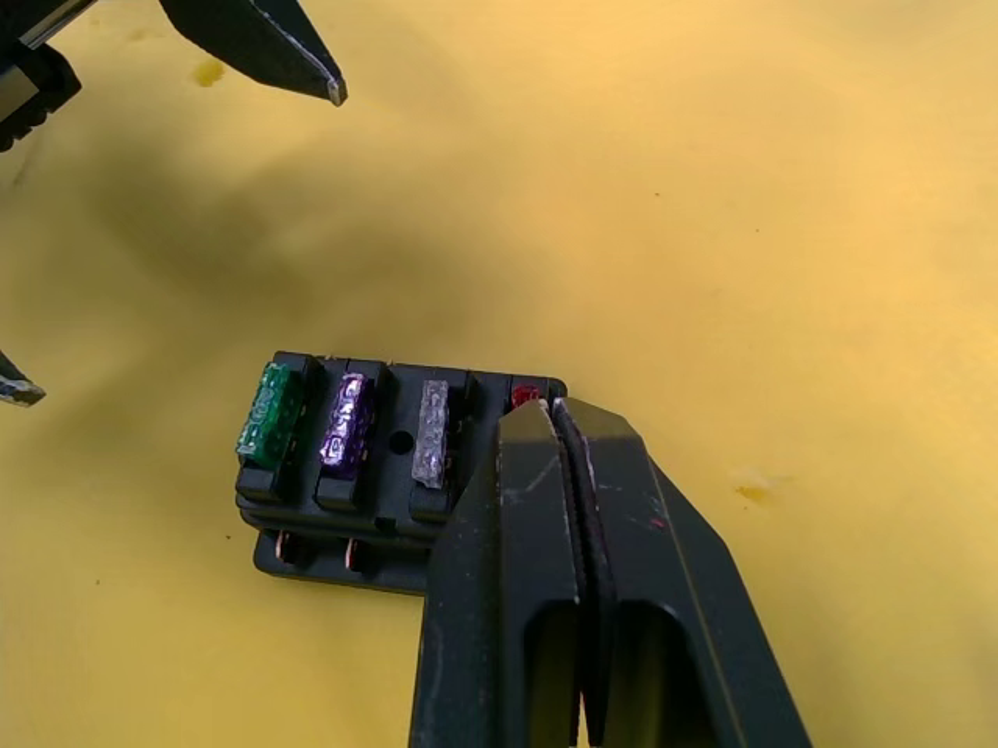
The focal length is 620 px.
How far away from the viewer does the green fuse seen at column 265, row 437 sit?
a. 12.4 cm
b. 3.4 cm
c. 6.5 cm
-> a
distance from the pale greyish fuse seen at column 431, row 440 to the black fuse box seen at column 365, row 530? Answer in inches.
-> 0.9 in.
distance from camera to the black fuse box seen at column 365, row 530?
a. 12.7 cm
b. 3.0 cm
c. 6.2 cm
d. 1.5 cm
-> a
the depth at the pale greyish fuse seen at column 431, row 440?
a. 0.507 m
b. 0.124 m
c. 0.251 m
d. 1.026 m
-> b
